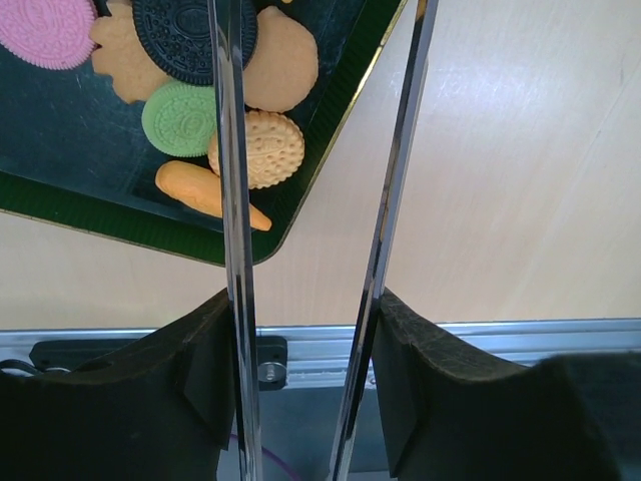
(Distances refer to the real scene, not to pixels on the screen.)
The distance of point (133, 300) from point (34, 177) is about 10.7 cm.
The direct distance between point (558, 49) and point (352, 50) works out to 10.9 cm.
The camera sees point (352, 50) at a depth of 18.2 cm.
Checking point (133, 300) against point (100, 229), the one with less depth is point (100, 229).
